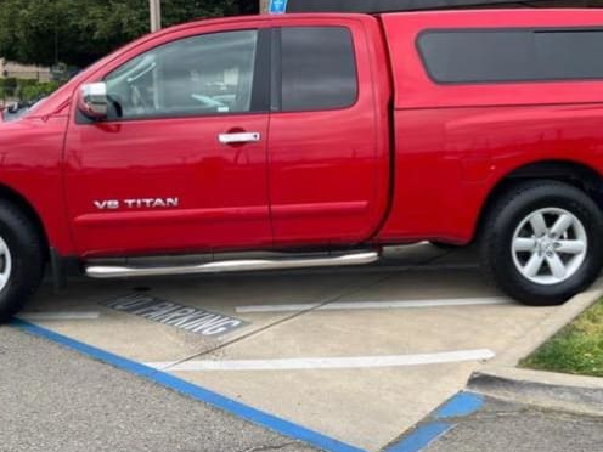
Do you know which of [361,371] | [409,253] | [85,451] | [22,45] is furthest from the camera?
[22,45]

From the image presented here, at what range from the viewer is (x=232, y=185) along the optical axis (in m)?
5.00

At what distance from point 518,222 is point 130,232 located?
2.57 m

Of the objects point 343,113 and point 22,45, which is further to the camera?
point 22,45

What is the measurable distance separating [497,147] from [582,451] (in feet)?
7.32

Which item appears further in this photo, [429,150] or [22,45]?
[22,45]

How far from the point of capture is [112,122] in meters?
4.90

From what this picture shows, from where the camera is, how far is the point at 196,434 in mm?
3707

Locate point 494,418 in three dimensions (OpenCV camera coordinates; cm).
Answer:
(93, 93, 389)

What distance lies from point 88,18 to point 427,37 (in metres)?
12.0

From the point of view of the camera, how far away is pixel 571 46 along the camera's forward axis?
17.8 ft

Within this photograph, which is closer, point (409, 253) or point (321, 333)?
point (321, 333)

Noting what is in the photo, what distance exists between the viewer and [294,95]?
5091 mm

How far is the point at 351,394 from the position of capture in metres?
4.12

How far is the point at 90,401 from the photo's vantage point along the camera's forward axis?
406cm

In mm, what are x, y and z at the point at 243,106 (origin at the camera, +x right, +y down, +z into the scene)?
(-373, -773, 5036)

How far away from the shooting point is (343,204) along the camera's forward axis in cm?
513

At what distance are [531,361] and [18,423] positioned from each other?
2.67 meters

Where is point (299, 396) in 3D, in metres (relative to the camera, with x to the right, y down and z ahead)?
(-0.01, 0.88, 4.11)

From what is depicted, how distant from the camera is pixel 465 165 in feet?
17.1

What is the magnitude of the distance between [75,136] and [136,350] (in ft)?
4.54

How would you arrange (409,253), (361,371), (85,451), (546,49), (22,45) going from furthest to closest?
(22,45)
(409,253)
(546,49)
(361,371)
(85,451)

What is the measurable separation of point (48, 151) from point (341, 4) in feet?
37.1
